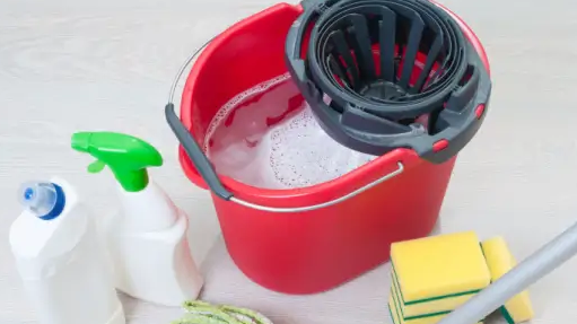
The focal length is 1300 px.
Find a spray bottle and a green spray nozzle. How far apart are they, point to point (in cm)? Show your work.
Spray bottle: pixel (142, 222), depth ~ 162.8 cm
Green spray nozzle: pixel (119, 156), depth ~ 154.9 cm
Difference across the image ~ 7.9 cm
Depth difference = 162.8 - 154.9 = 7.9 cm
Distance = sqrt(difference across the image**2 + depth difference**2) = sqrt(7.9**2 + 7.9**2) = 11.2 cm
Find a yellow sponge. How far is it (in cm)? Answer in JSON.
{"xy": [438, 272], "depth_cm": 164.2}
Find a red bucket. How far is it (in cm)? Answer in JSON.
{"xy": [306, 213], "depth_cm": 158.1}
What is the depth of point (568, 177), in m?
1.924
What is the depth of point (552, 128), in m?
1.975
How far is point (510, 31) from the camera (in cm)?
209.5
